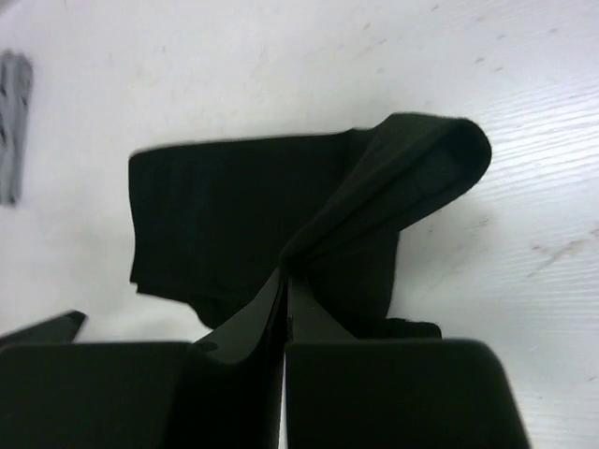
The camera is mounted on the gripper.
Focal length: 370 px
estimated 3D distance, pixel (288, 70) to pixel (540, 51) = 19.4 centimeters
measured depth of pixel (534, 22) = 24.6 centimeters
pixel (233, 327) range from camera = 8.7 centimeters
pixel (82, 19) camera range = 47.5 centimeters
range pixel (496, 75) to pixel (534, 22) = 3.9 centimeters
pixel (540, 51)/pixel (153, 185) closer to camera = Pixel (540, 51)
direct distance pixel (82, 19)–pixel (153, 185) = 27.6 centimeters
